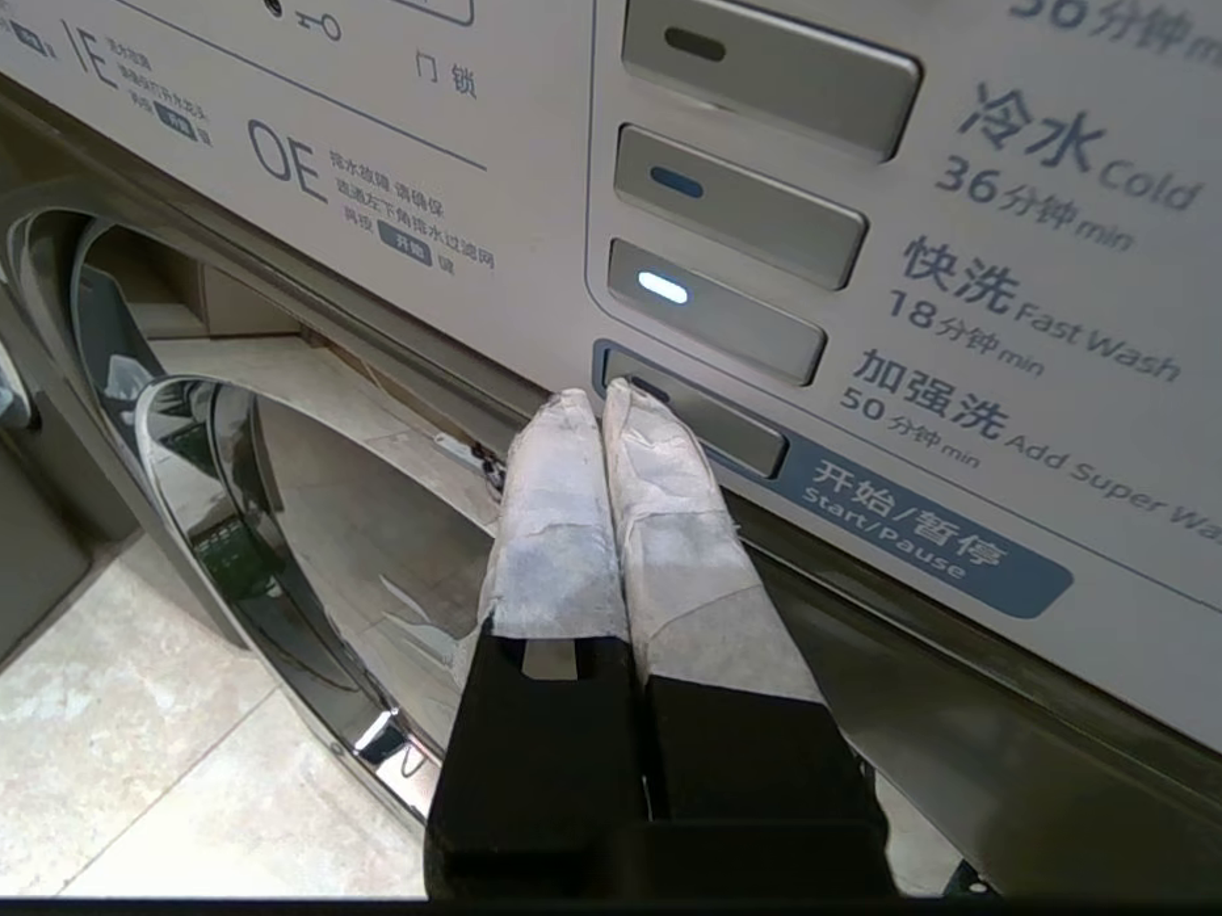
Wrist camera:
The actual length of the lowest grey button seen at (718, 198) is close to 3.3 cm.
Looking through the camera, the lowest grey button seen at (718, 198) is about 10.6 cm away.
